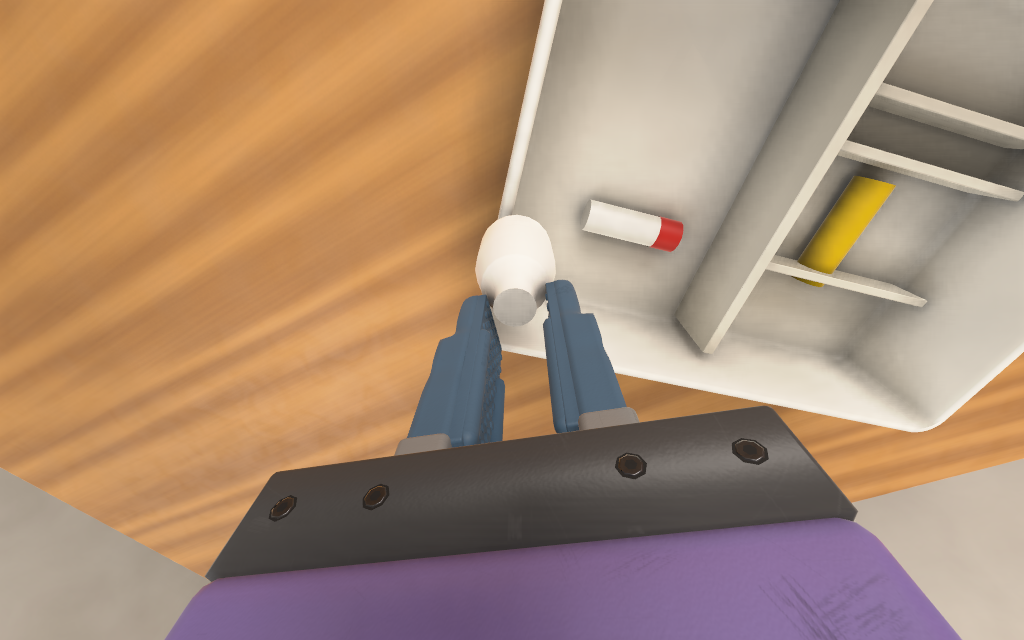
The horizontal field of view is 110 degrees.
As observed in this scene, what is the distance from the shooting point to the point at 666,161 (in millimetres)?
255

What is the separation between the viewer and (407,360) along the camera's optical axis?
355 millimetres

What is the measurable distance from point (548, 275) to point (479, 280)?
0.029 meters

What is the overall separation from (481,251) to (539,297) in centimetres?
3.4

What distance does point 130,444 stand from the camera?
1.374 feet

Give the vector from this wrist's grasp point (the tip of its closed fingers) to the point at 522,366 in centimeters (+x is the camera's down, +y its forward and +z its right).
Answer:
(4.7, 20.4, 0.6)

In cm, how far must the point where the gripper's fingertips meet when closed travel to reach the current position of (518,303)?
2.2

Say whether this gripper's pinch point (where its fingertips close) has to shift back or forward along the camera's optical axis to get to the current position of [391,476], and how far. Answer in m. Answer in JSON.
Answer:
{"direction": "back", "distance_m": 0.088}

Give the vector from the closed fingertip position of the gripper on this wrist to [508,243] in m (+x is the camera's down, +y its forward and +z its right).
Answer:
(-0.030, -0.006, -0.006)

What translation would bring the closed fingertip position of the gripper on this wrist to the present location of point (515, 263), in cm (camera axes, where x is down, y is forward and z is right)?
(-2.0, -1.4, -0.3)

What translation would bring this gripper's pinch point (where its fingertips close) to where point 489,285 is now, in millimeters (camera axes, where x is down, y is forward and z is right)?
(-12, -10, -13)

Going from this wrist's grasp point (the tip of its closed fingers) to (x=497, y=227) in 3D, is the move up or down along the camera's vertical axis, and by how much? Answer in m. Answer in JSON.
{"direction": "up", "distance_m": 0.041}

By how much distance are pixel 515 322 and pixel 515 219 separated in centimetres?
5.8

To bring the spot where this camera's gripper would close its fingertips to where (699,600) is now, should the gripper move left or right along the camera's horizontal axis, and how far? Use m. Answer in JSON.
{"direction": "right", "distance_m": 0.017}

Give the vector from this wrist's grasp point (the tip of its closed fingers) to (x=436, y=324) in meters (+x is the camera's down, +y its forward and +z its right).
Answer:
(0.005, 0.181, -0.074)

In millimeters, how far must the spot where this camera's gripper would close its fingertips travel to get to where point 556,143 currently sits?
156

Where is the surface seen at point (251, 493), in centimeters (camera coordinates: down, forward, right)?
(22.0, 46.2, -33.0)

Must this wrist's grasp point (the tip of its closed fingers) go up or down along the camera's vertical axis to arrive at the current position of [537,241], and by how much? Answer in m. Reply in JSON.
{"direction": "up", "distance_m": 0.032}

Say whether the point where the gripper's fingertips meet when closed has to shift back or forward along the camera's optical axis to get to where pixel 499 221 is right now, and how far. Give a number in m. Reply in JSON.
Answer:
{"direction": "forward", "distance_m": 0.021}

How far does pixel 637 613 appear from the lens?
0.041m
